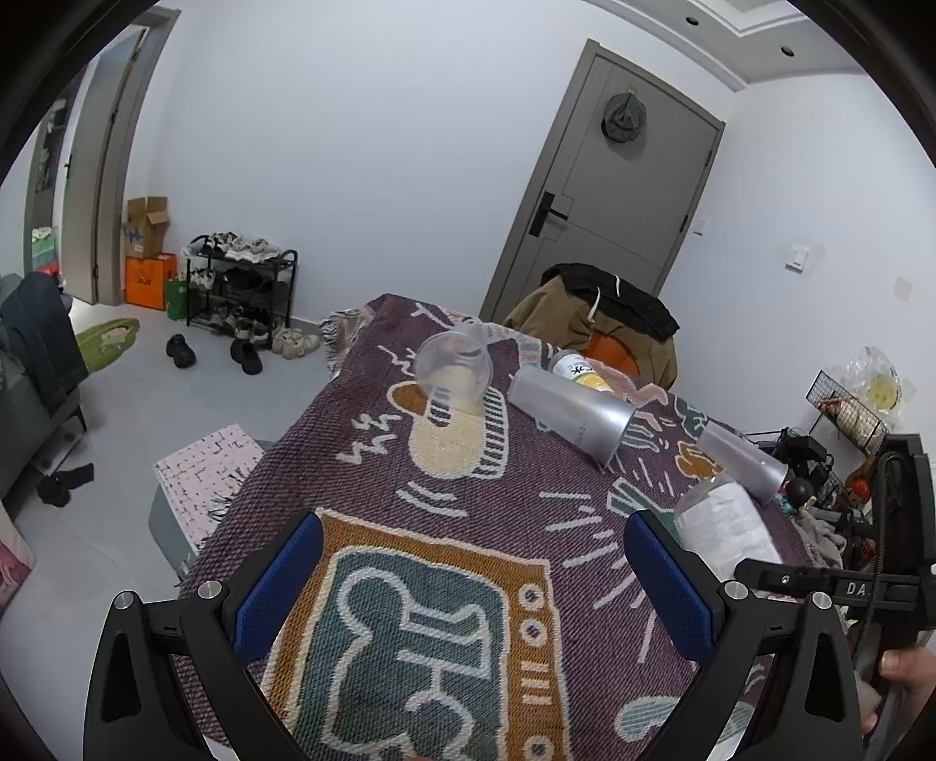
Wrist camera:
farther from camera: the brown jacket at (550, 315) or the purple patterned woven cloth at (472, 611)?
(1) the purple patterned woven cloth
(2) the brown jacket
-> (2)
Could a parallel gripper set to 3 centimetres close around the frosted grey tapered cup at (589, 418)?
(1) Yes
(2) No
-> (2)
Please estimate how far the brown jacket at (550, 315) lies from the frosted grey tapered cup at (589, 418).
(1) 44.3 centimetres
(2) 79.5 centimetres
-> (2)
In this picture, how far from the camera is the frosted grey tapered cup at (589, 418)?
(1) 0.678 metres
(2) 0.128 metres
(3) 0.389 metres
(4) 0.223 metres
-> (3)
